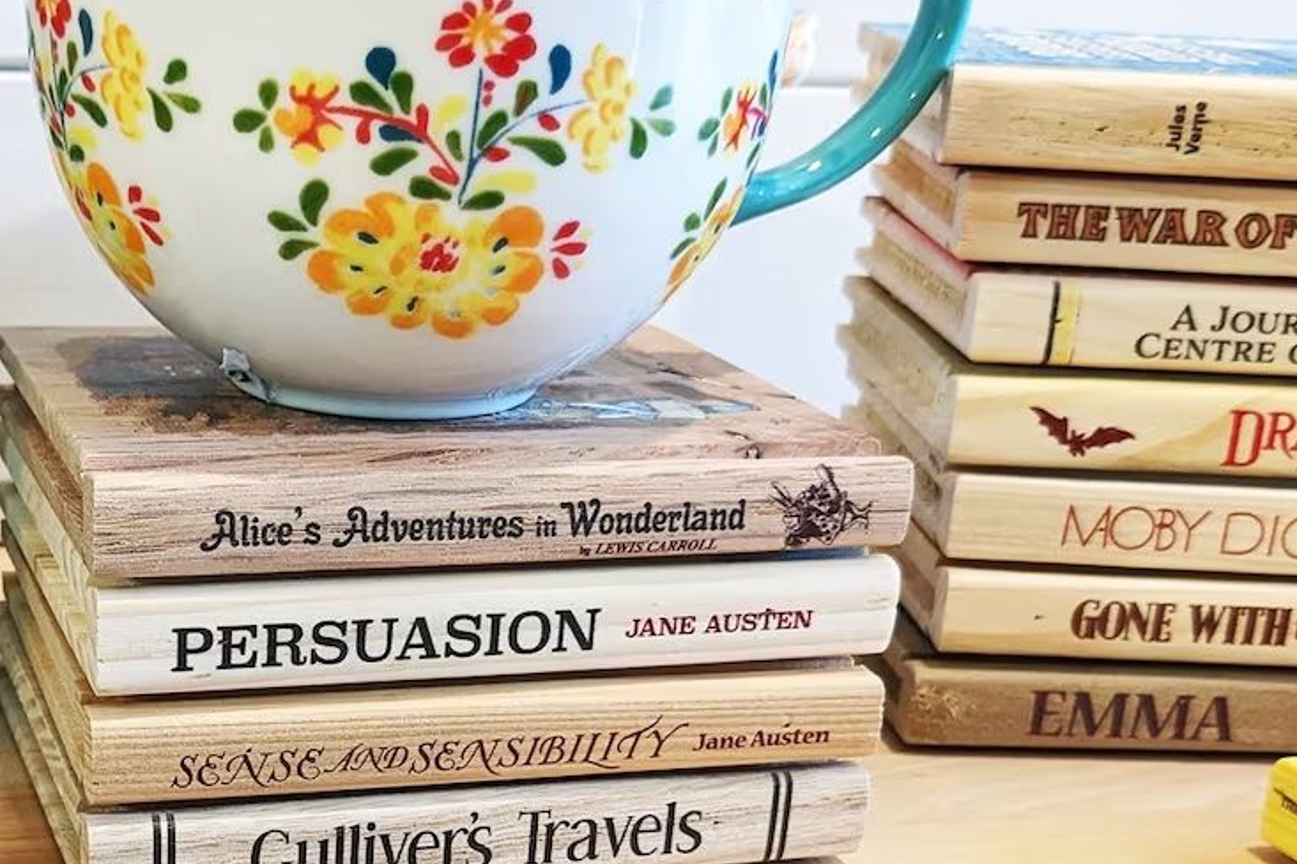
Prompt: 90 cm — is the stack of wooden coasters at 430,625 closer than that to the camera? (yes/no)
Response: yes

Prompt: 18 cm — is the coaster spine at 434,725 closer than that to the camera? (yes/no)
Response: no

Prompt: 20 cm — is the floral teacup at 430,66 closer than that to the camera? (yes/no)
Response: no

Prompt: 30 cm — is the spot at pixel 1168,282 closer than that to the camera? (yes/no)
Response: no

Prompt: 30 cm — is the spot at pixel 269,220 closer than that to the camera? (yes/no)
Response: no

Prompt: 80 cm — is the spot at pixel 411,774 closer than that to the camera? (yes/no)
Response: yes

